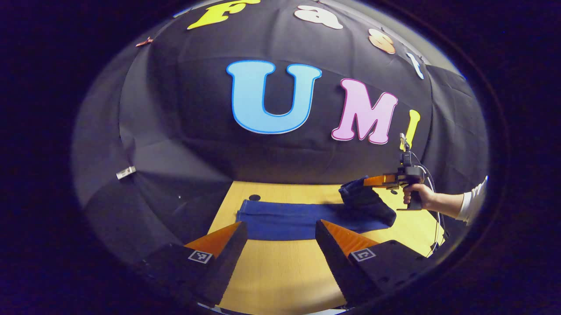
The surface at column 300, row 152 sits 23 inches from the camera.
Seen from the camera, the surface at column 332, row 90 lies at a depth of 18 inches.
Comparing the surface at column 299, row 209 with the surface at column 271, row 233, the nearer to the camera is the surface at column 271, row 233.
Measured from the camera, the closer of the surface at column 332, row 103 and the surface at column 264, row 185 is the surface at column 332, row 103.
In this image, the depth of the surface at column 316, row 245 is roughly 15 inches.
